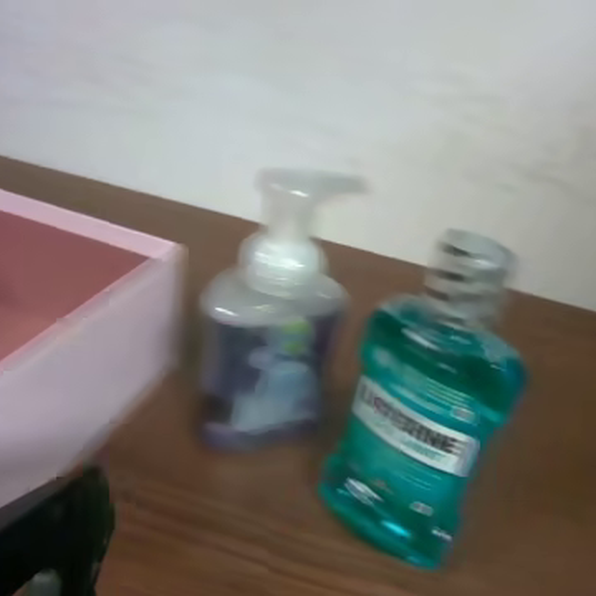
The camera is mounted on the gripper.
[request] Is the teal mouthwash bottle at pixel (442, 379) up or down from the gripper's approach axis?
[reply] Down.
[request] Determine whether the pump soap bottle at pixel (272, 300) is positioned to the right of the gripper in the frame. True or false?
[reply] False.
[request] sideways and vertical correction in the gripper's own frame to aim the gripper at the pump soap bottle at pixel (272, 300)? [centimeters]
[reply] Left 5.2 centimeters; down 4.9 centimeters.
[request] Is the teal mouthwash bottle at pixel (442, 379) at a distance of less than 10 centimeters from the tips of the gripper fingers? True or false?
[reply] False.
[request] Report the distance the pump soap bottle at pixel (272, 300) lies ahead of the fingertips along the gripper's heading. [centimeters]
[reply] 18.5 centimeters.
